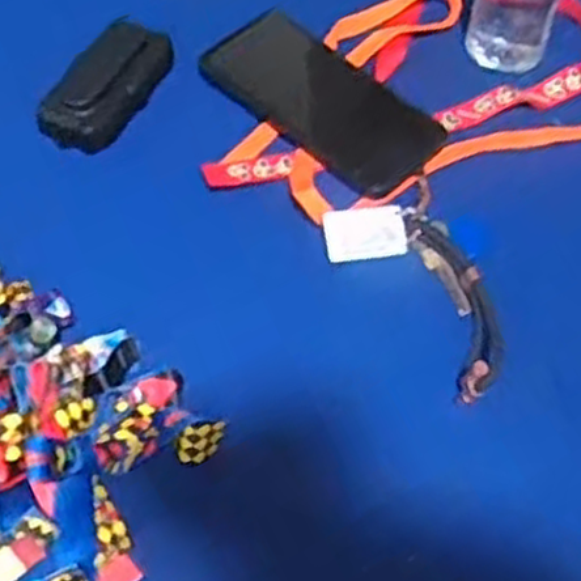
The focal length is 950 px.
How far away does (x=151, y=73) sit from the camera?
647 mm

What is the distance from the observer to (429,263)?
0.576 metres

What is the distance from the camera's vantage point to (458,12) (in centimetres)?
70.7

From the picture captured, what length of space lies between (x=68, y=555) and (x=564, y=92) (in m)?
0.457

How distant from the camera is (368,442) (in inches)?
20.44

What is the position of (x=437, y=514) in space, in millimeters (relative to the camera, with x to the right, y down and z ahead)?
(78, 119, 492)

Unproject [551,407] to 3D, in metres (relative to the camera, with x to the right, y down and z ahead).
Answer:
(0.148, 0.067, 0.526)

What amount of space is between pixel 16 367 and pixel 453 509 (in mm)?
236

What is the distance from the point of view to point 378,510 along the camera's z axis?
495 mm

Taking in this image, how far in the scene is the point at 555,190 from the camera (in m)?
0.645

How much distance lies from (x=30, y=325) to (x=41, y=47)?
39.8 cm

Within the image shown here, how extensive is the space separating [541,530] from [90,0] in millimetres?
580

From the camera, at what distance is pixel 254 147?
619 millimetres

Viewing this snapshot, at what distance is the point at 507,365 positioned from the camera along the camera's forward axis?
53.3 cm

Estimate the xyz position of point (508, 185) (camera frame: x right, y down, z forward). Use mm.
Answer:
(148, -71, 638)

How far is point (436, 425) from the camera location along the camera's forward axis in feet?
1.709
